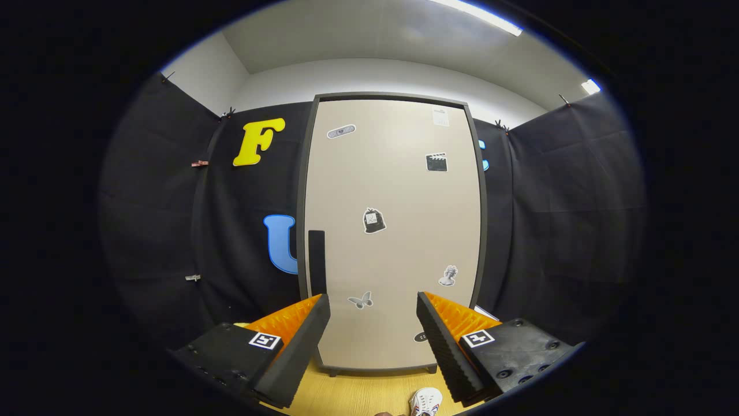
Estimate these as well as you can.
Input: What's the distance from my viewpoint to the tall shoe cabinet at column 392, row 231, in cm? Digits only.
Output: 34
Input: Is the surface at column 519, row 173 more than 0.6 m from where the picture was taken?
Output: Yes
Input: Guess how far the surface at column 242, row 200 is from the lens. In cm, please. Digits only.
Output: 76
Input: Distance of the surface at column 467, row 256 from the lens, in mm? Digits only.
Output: 339
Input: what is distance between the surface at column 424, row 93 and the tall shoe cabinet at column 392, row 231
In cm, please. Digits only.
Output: 115
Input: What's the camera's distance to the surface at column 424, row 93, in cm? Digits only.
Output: 94
